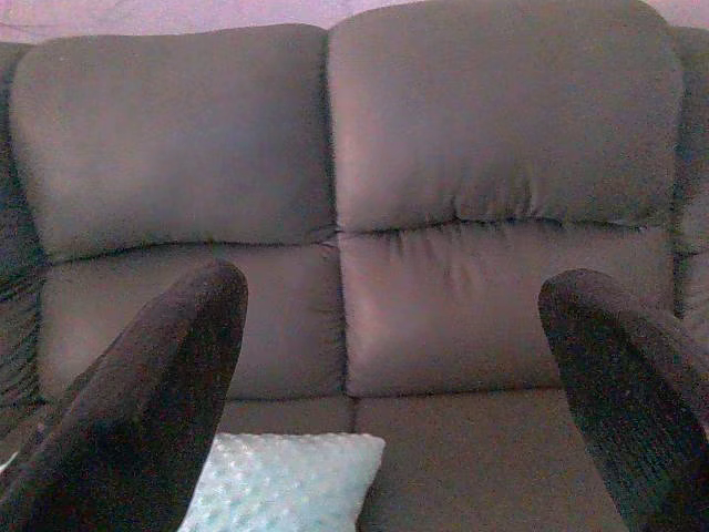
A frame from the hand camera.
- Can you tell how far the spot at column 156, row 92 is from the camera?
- Maybe 673 millimetres.
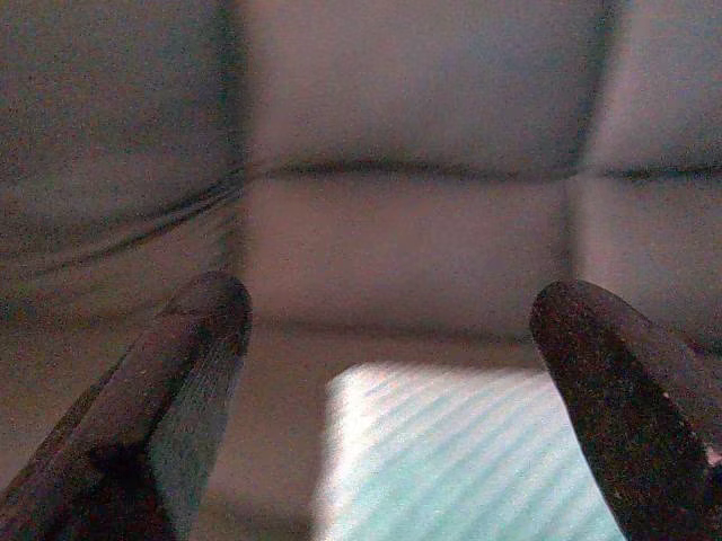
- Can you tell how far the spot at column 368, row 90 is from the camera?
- Maybe 629 millimetres.
